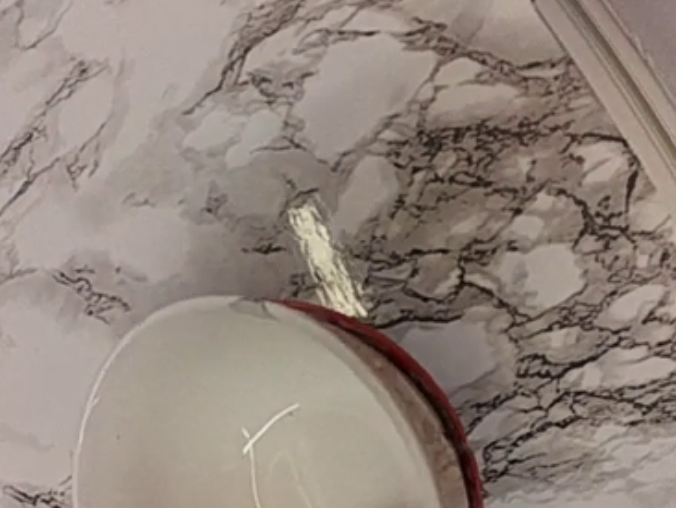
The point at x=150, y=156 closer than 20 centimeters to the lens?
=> No.
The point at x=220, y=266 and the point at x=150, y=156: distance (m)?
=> Around 0.058 meters.
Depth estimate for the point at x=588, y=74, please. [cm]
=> Its depth is about 21.5 centimeters.
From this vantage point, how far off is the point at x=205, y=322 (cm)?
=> It's roughly 15.7 centimeters from the lens.
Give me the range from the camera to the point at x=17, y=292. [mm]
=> Looks like 264 millimeters.
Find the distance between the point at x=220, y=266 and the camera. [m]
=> Maybe 0.240 meters.
